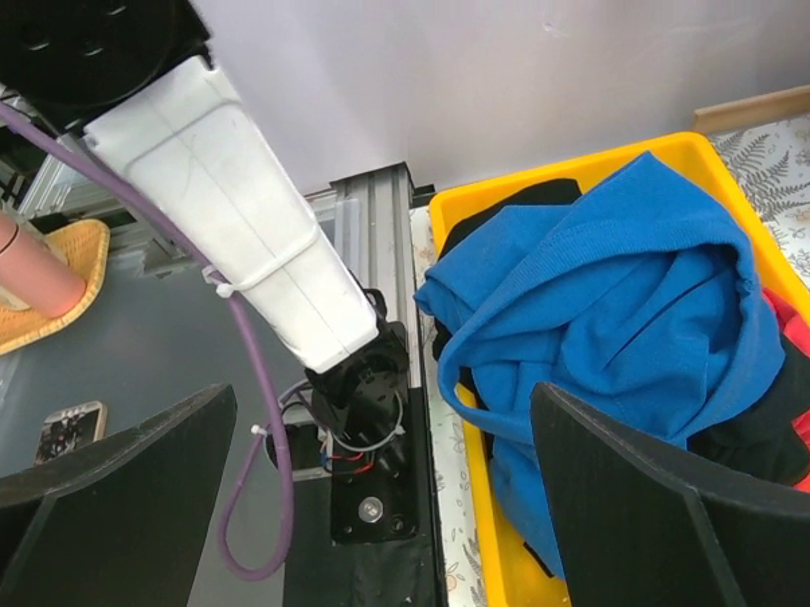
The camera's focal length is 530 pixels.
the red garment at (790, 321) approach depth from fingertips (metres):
0.138
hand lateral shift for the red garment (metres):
right by 0.260
